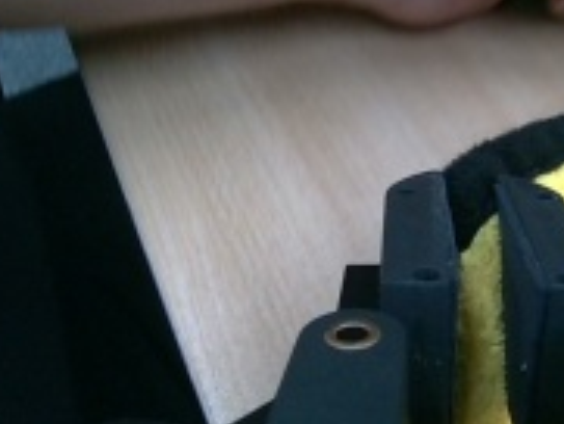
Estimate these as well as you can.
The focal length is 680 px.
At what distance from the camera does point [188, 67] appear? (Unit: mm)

Point [188, 67] sits about 183 millimetres away.

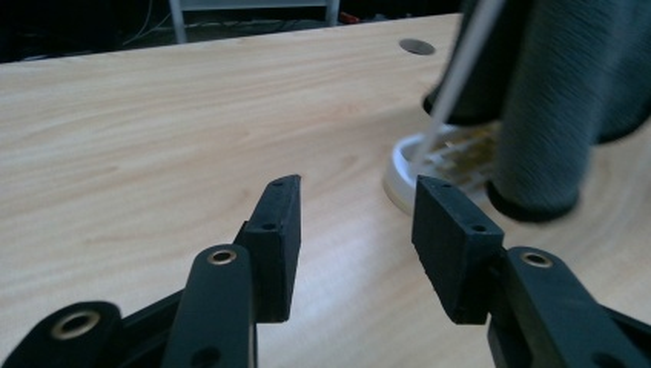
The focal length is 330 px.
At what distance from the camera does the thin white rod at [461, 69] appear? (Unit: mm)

The thin white rod at [461, 69] sits about 164 millimetres away.

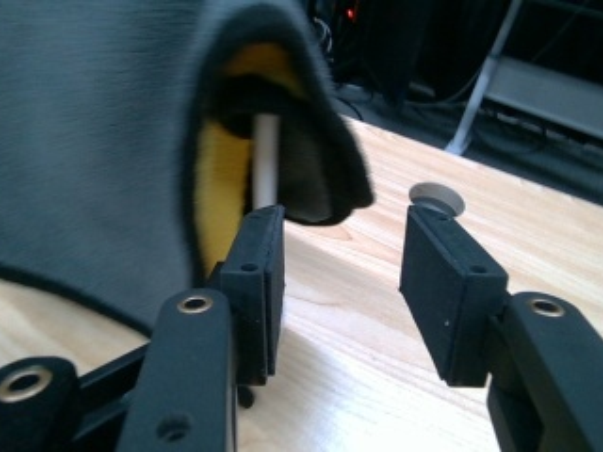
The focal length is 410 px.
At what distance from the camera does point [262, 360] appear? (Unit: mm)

Point [262, 360] sits about 79 millimetres away.

